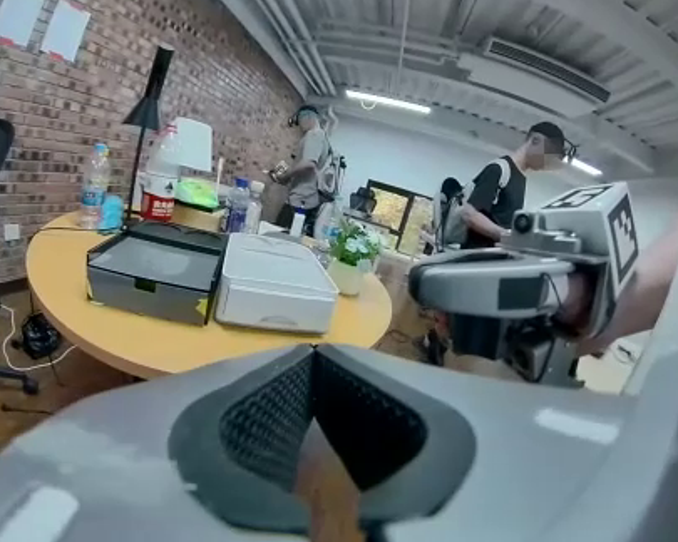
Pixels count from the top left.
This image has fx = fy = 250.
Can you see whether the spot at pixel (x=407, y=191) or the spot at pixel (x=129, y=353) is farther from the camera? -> The spot at pixel (x=407, y=191).
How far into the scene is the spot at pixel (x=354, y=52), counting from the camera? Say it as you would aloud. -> Two thousand one hundred one millimetres.
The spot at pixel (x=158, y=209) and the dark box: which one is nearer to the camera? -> The dark box.
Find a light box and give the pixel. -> (x=277, y=285)
